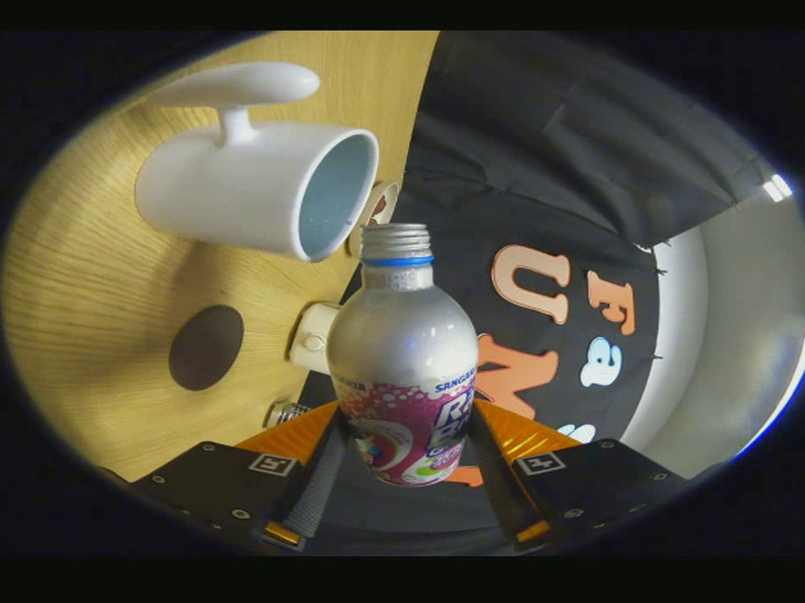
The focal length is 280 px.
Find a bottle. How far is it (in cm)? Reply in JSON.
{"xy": [402, 335], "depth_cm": 9.7}
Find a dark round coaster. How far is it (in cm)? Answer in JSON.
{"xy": [207, 342], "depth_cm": 21.5}
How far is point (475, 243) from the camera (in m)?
0.831
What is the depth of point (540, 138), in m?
0.615
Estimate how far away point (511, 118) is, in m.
0.586
